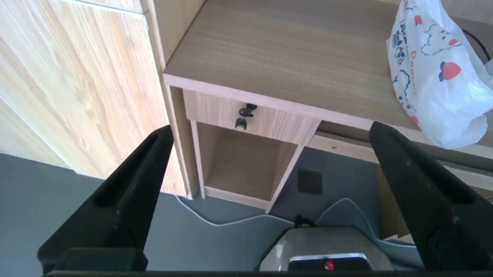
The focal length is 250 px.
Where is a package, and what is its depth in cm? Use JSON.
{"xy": [442, 81], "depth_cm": 39.3}
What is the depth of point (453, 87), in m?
0.380
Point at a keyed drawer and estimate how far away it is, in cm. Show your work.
Pixel: (276, 124)
Edges: (185, 103), (314, 131)
Size in pixels = sqrt((314 - 185)^2 + (131 - 103)^2) = 132 px
True size: about 28.9 cm
Depth = focal length * true size / size in pixels = 250 * 28.9 / 132 = 54.7 cm
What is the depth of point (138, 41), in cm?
43.5
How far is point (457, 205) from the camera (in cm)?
7.8
